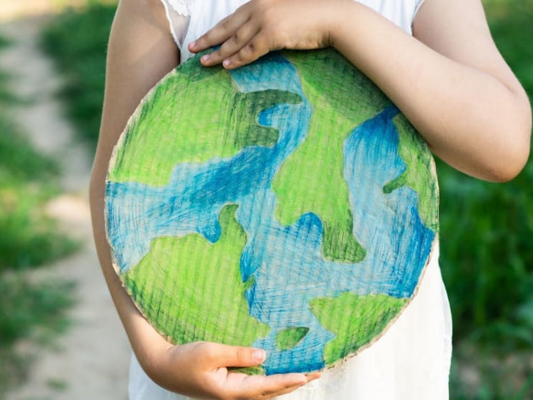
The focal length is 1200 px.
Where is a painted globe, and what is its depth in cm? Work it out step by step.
Location: (272, 207)
Edge pixels: (108, 175), (433, 239)
Apparent size = sqrt((433 - 108)**2 + (239 - 175)**2) = 331 px
Real size ~ 26.9 cm
Distance from the camera = focal length * real size / apparent size = 1200 * 26.9 / 331 = 97.5 cm
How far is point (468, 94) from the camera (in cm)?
95.8
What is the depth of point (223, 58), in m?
0.97
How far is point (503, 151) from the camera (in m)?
0.97
